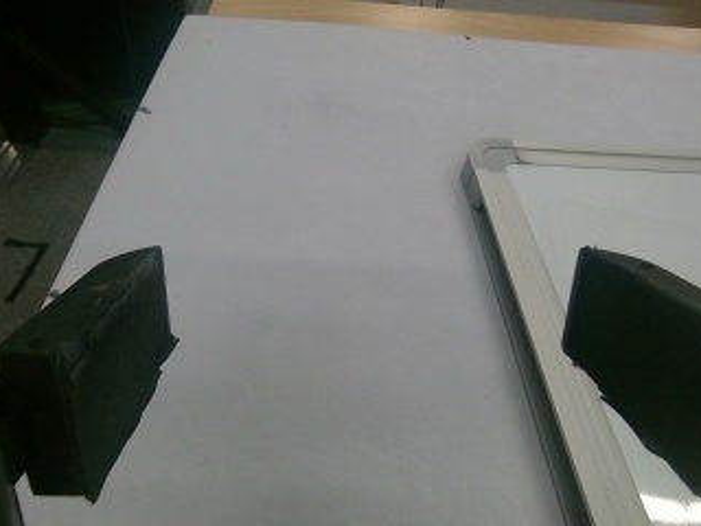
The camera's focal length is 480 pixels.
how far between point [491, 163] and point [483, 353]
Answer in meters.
Point [483, 353] lies at a distance from point [491, 163] of about 0.104 m.

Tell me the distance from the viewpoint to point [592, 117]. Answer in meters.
The distance between the lens and point [592, 117] is 0.309 m.

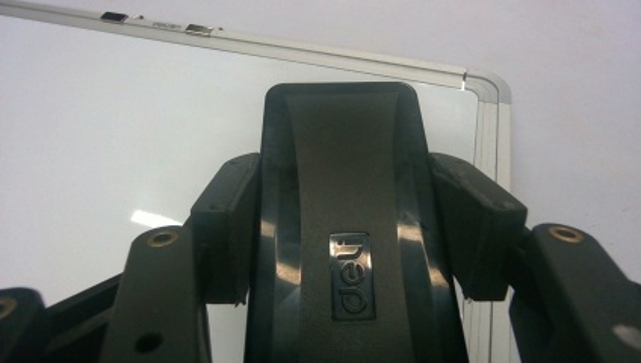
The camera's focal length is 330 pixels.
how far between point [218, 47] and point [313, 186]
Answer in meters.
Point [313, 186] lies at a distance from point [218, 47] of about 0.176 m.

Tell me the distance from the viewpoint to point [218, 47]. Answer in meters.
The distance between the lens and point [218, 47] is 0.220 m.

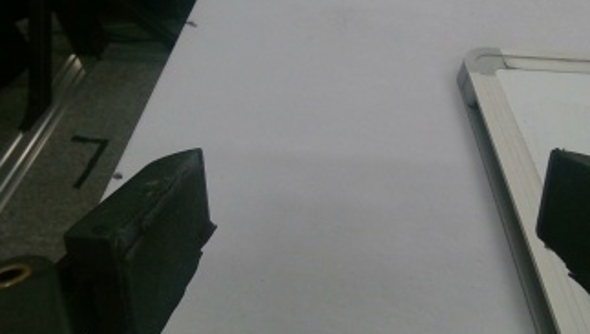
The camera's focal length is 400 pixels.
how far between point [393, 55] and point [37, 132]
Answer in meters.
Point [37, 132] lies at a distance from point [393, 55] of about 1.142 m.

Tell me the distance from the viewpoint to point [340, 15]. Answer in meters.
The distance between the lens and point [340, 15] is 0.280 m.

